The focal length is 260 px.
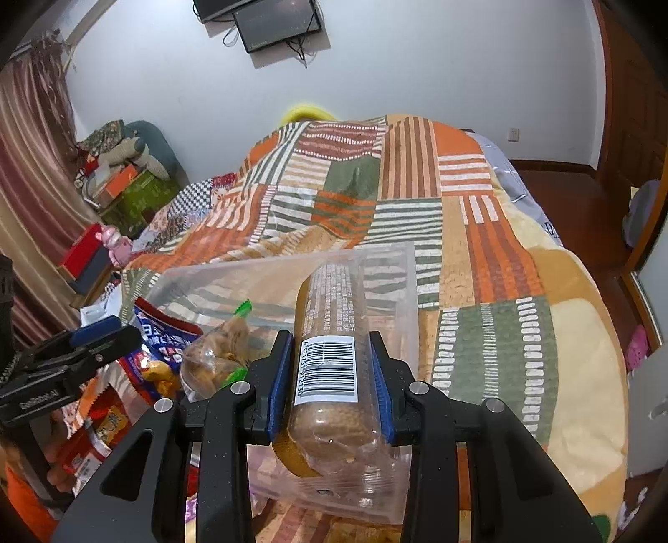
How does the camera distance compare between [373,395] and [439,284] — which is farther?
[439,284]

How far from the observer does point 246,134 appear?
1316mm

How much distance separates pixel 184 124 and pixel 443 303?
173.3 centimetres

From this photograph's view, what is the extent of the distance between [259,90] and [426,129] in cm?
110.4

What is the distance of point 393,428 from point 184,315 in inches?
11.83

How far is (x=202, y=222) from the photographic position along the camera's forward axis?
0.496 m

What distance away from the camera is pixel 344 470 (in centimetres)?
7.5

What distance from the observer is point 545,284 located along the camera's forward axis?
0.552ft

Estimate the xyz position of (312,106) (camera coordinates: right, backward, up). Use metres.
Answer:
(-0.074, -1.185, 0.928)

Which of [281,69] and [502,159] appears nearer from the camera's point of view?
[502,159]

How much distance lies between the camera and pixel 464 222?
0.335 m

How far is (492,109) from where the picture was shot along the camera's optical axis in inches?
40.48

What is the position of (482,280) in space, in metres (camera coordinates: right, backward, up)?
(0.149, -0.215, -0.002)

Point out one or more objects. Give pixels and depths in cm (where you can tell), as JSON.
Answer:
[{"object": "barcode label", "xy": [326, 370], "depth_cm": 8.6}, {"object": "red pack", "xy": [100, 426]}]

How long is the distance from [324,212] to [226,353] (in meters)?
0.340

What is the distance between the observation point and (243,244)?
424 mm

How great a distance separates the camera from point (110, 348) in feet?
0.386

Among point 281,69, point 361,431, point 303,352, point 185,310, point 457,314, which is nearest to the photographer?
point 361,431
